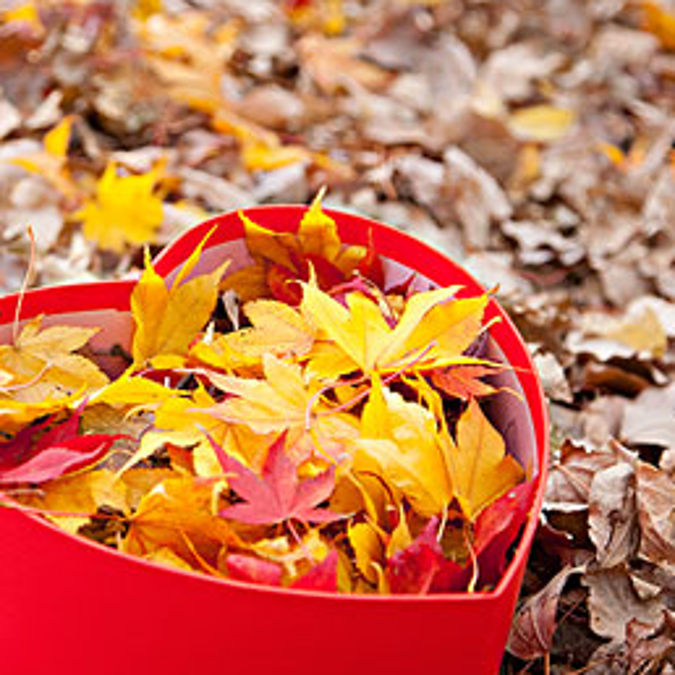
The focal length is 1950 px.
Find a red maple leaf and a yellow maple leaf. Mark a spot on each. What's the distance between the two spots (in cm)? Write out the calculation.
Red maple leaf: pixel (276, 490), depth ≈ 78.0 cm
Yellow maple leaf: pixel (398, 341), depth ≈ 83.6 cm
Offset in the image plane ≈ 8.4 cm
Depth offset = 83.6 - 78.0 = 5.6 cm
Total distance = √(offset in the image plane² + depth offset²) = √(8.4² + 5.6²) = 10.1 cm
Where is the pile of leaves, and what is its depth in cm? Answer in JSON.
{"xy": [265, 422], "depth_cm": 81.0}
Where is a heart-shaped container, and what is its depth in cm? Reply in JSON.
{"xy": [202, 631], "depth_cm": 74.9}
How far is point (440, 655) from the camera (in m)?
0.748
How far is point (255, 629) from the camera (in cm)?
74.2
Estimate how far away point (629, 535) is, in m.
0.903
